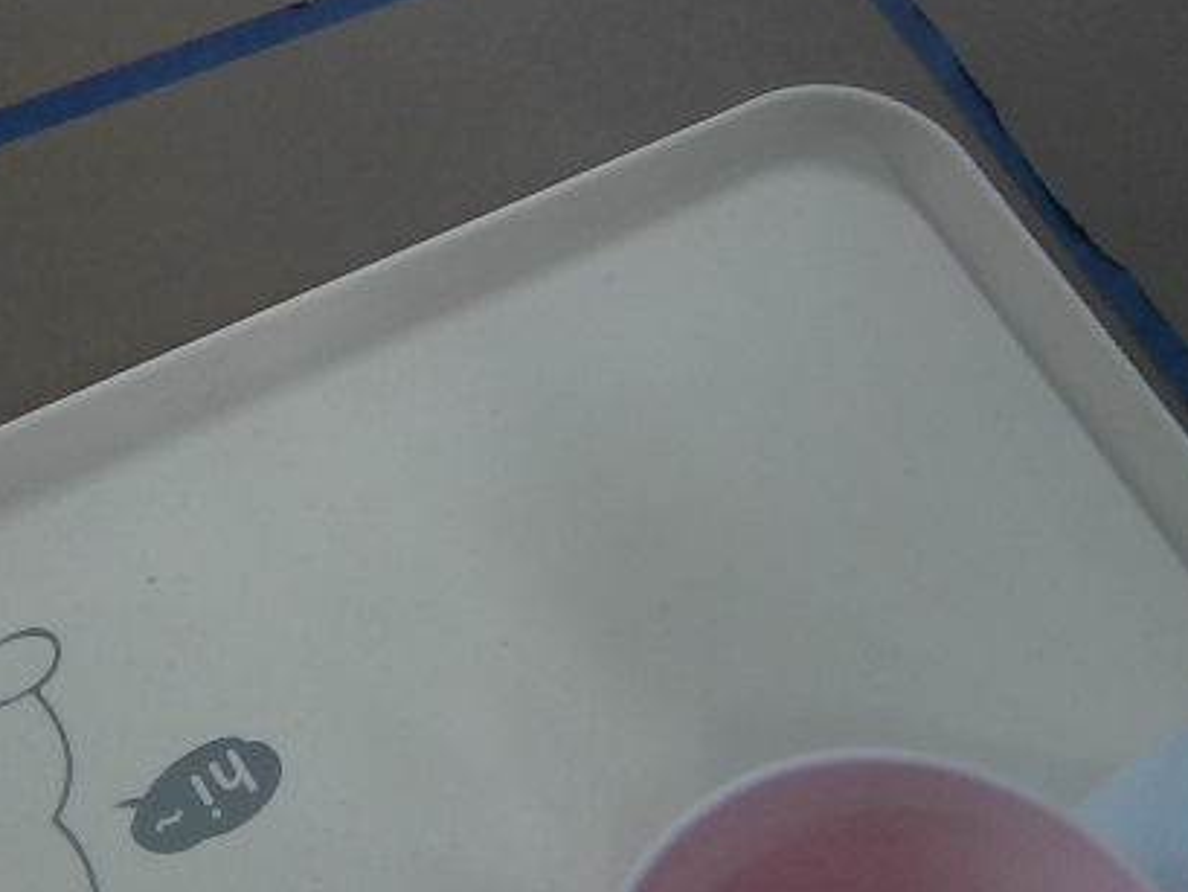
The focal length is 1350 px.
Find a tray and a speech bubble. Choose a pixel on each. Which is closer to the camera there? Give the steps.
Tray: pixel (428, 396), depth ≈ 28.4 cm
Speech bubble: pixel (201, 791), depth ≈ 24.8 cm
Compare the depths: 24.8 < 28.4
Answer: speech bubble
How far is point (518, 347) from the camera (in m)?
0.290
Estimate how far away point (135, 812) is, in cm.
24.5
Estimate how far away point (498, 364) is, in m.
0.288
